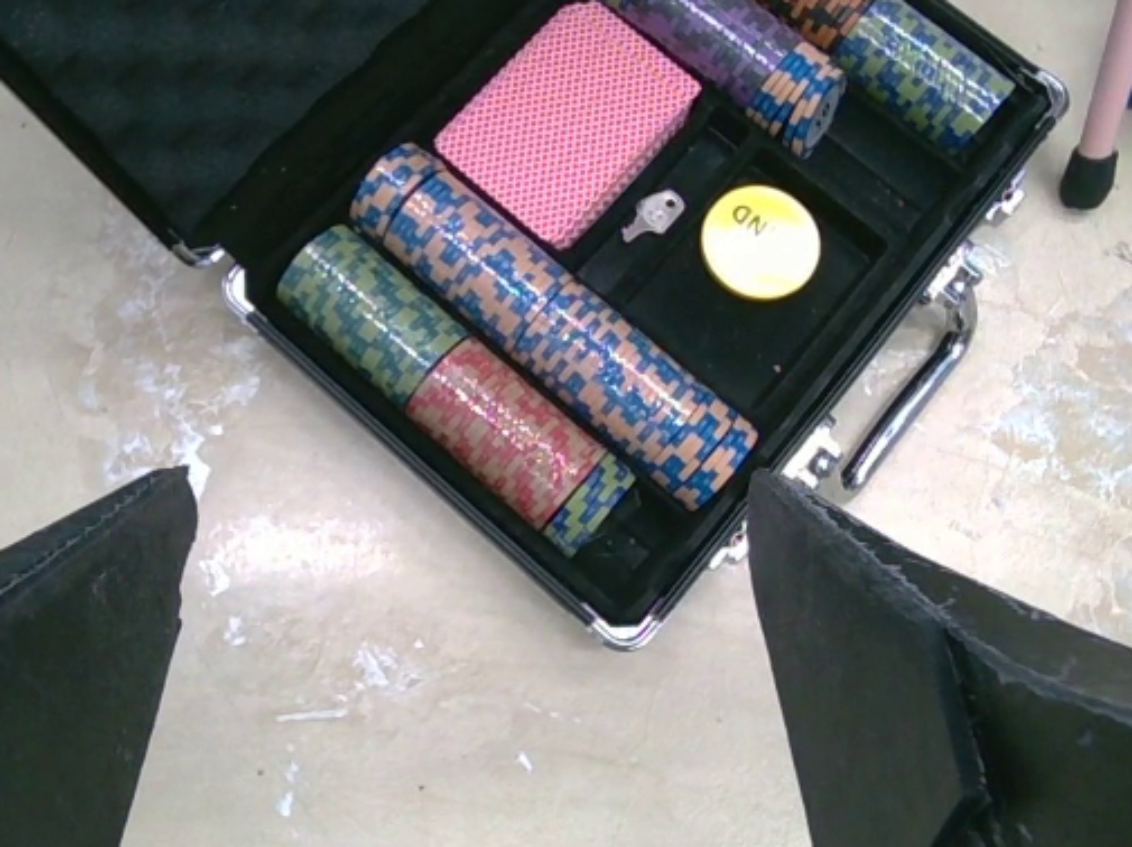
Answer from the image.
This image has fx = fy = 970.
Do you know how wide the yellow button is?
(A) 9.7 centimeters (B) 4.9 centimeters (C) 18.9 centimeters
B

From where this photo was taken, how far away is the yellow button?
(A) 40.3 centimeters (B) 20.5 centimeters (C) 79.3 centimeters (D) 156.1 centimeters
A

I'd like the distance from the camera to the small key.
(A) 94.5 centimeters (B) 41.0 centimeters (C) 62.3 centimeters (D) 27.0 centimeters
B

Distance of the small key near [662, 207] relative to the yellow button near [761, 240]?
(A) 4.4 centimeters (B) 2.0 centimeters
A

